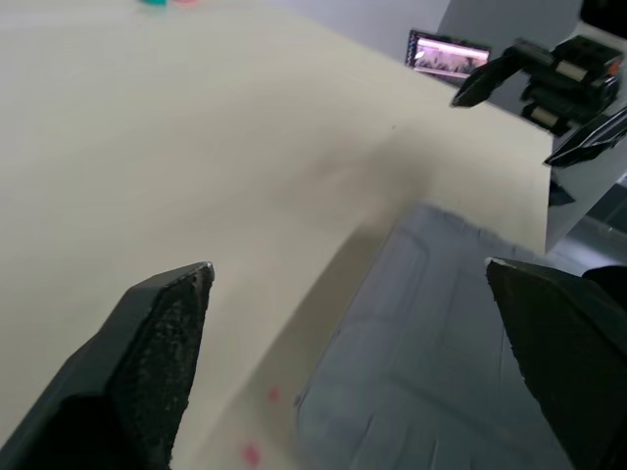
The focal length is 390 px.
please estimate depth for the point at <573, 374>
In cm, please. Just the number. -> 6.8
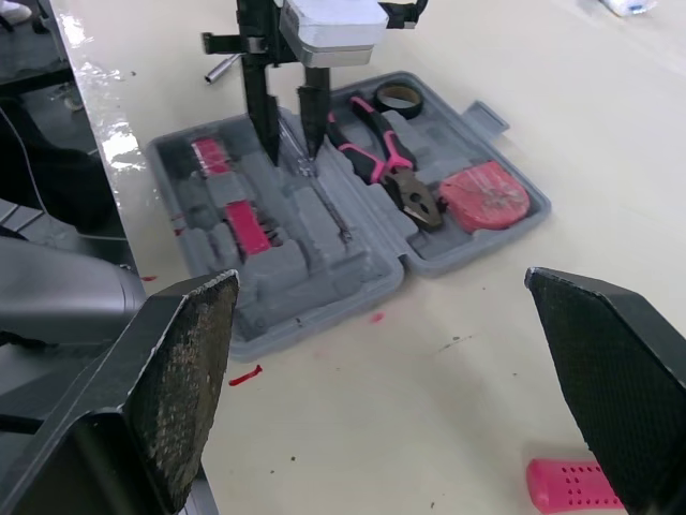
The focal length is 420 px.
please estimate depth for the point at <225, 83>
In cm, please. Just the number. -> 40.6
